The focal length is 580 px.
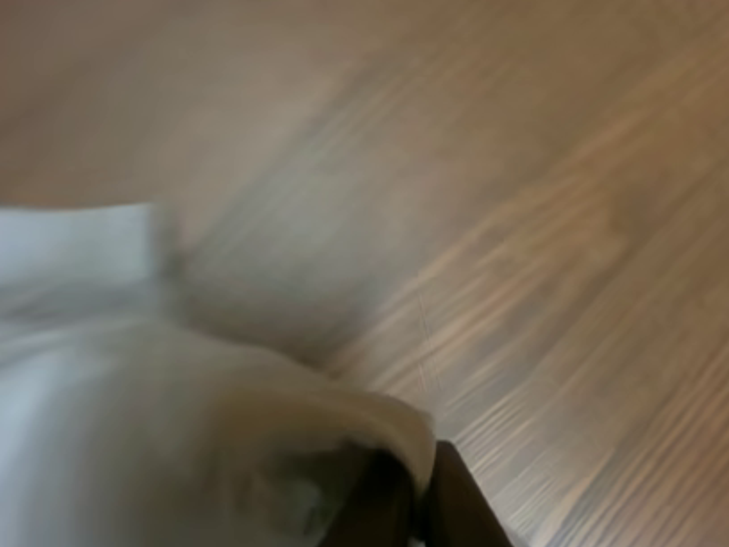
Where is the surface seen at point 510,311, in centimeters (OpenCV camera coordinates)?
(9.1, 2.4, 35.4)

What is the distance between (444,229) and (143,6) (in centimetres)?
21.6

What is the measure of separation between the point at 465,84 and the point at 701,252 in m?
0.193

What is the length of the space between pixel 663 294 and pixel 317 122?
0.247 metres

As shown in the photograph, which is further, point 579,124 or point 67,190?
point 579,124

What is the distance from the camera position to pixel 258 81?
1.129 ft

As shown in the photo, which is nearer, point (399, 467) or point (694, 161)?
point (399, 467)

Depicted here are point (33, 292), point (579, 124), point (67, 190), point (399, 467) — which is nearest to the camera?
point (399, 467)

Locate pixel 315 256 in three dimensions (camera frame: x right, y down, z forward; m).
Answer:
(-0.028, -0.010, 0.344)

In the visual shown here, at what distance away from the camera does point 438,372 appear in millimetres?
348

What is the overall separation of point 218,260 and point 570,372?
224 millimetres

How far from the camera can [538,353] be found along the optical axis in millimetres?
355

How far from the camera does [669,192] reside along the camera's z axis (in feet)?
1.203

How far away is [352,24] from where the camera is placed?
35.1 centimetres

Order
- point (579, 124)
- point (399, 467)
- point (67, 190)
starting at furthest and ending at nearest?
point (579, 124)
point (67, 190)
point (399, 467)

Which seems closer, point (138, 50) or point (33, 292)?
point (33, 292)

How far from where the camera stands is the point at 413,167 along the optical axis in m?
0.351

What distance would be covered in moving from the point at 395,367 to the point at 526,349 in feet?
0.269

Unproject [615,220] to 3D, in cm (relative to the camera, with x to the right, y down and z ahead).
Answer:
(16.3, -3.4, 36.2)

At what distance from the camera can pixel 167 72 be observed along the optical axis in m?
0.340

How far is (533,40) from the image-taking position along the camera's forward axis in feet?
1.186

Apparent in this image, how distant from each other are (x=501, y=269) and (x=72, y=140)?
0.256 metres

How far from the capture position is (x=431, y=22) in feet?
1.166
